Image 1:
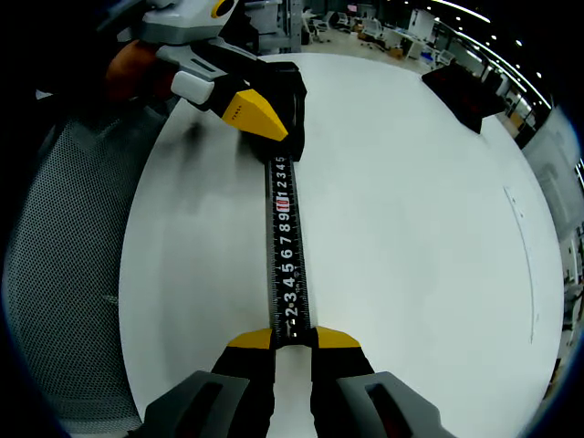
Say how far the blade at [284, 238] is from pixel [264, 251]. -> 2.8 cm
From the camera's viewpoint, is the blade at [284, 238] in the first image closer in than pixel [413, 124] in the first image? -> Yes
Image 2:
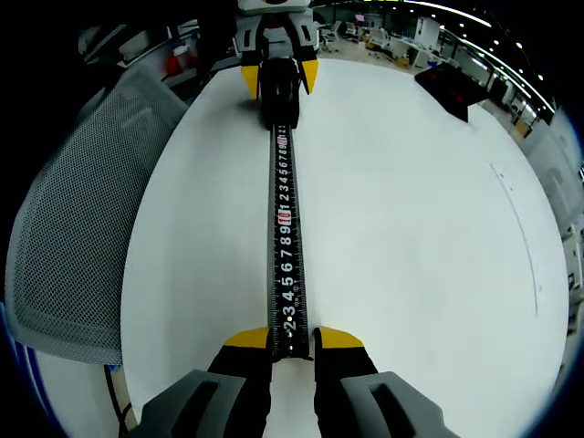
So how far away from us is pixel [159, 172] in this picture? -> 19.9 cm
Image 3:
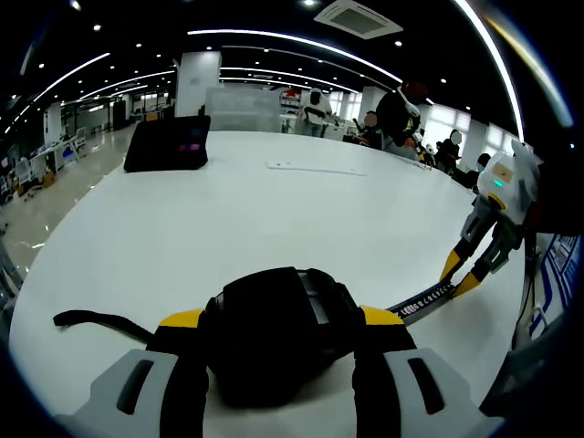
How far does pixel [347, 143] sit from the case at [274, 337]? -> 130.2 cm
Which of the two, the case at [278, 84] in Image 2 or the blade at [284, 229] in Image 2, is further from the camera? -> The case
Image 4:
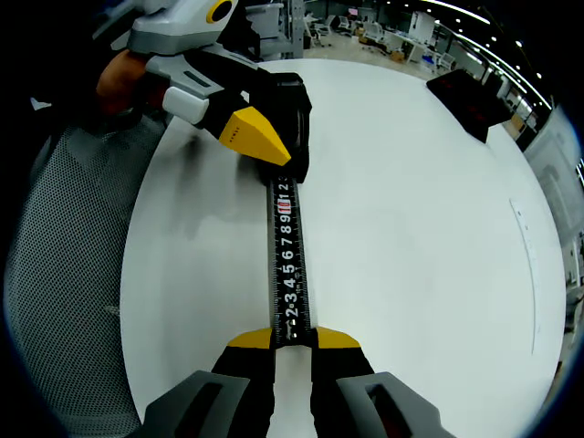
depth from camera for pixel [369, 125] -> 20.6 cm
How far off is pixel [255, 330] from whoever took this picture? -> 12.7 cm
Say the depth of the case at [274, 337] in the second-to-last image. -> 6.5 cm
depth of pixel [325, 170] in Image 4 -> 17.9 cm
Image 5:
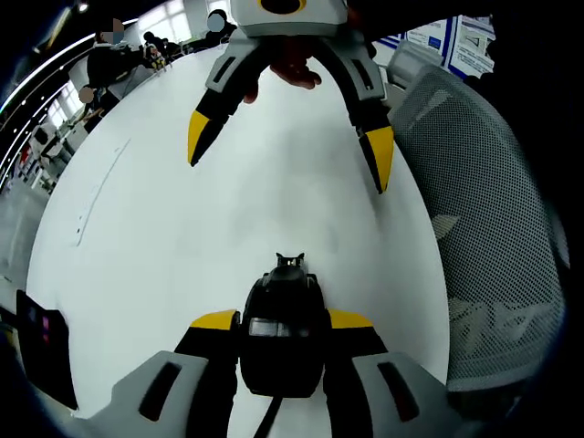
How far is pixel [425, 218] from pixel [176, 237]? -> 30.6 cm
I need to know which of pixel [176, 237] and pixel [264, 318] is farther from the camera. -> Pixel [176, 237]
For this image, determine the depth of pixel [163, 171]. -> 26.3 cm
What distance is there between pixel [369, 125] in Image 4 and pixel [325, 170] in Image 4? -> 10.3 cm
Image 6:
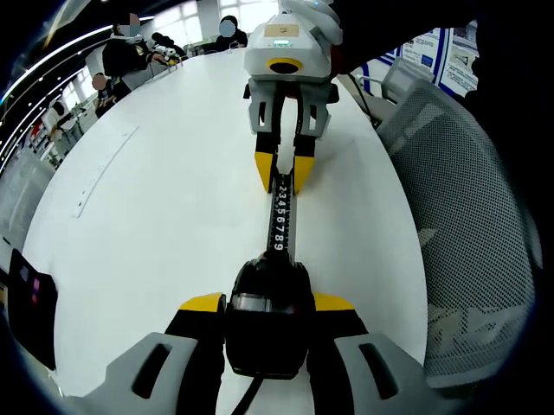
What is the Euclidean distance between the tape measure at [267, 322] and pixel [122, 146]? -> 51.5 cm
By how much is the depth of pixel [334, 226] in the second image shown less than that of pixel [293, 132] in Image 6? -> 13.4 cm
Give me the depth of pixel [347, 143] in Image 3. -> 116.5 cm
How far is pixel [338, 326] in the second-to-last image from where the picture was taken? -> 8.5 cm
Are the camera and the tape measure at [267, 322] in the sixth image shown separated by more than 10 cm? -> No
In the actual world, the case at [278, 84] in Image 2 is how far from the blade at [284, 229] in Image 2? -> 17.1 cm
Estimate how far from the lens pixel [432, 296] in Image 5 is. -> 15.2 cm
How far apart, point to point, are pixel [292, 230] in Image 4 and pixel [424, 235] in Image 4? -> 12.4 cm
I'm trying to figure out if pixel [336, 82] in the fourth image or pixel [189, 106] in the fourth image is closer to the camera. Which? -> Pixel [189, 106] in the fourth image
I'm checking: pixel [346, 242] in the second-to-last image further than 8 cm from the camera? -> Yes
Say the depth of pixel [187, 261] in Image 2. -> 15.0 cm
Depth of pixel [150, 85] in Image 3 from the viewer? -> 345.9 cm
